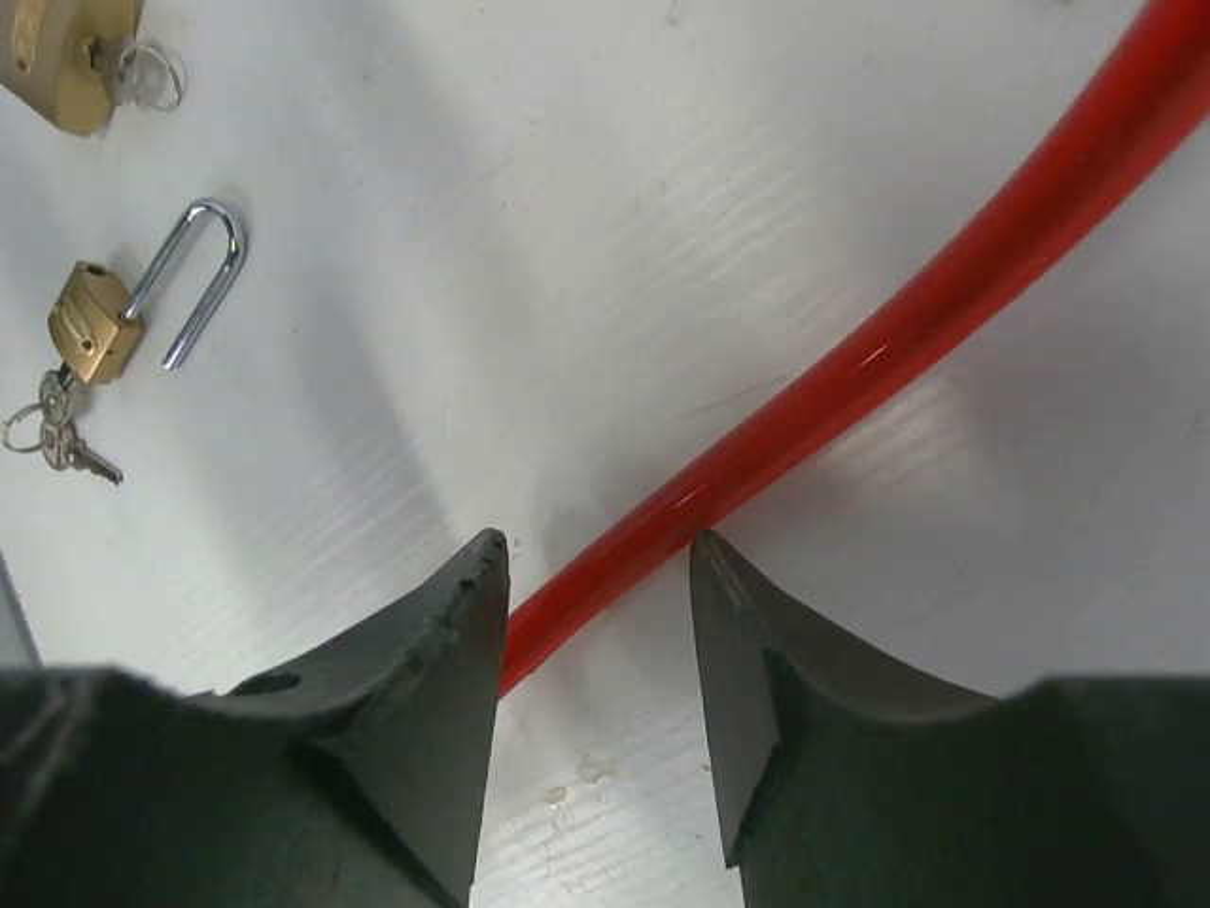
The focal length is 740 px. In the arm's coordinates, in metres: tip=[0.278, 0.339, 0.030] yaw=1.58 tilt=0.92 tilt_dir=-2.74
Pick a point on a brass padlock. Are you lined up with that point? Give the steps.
Brass padlock: at (95, 322)
Where the gripper would land if it went straight down: (609, 543)
Error right in the picture ≈ -0.176 m
Error up in the picture ≈ 0.056 m
Picture right, in the arm's axes = (cos(yaw), sin(yaw)) = (cos(1.58), sin(1.58)) = (-0.009, 1.000)
Picture up, in the arm's axes = (-sin(yaw), cos(yaw)) = (-1.000, -0.009)
Move = error right × picture right + error up × picture up = -0.176 × (-0.009, 1.000) + 0.056 × (-1.000, -0.009) = (-0.054, -0.177) m
Goal = tip + move = (0.278, 0.339) + (-0.054, -0.177) = (0.224, 0.162) m
Distance to move = √((-0.054)² + (-0.177)²) = 0.185 m
Lined up (within 0.02 m)? 0.185 ≥ 0.02, so no
